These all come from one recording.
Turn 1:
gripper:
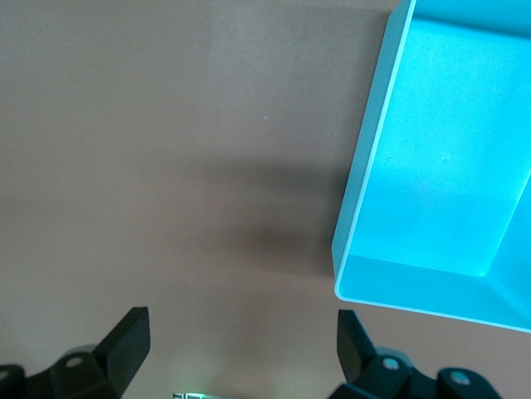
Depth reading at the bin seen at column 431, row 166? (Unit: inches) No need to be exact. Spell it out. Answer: sixteen inches
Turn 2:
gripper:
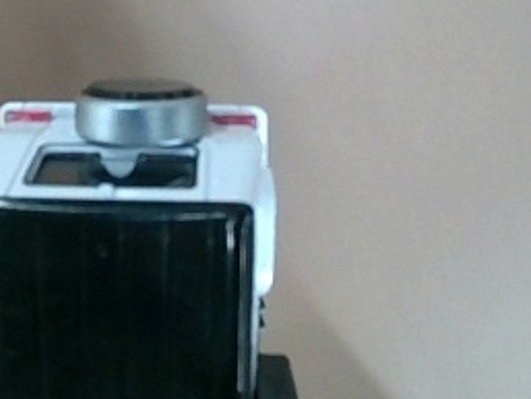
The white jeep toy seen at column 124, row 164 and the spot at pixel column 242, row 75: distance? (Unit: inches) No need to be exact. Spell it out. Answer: nine inches
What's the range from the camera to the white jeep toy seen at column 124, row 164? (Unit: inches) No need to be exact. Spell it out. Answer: five inches
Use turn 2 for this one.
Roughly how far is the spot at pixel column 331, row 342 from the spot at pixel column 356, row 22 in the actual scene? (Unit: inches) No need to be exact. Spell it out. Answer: six inches
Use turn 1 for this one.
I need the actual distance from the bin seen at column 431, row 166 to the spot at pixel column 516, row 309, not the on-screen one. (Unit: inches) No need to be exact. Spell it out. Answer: eight inches
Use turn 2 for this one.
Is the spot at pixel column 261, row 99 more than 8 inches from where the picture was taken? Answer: yes
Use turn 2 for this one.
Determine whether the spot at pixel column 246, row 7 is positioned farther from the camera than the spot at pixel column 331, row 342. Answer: no
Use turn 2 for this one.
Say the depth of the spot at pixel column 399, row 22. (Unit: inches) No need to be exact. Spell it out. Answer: fourteen inches
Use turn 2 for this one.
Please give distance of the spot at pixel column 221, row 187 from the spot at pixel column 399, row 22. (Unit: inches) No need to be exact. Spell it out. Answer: ten inches
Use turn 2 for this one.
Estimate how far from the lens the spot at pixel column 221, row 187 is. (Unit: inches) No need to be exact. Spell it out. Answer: five inches
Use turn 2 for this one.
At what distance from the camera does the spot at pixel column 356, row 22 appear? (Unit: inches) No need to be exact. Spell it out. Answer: thirteen inches
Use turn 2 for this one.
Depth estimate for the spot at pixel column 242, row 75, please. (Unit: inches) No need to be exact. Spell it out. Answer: fourteen inches
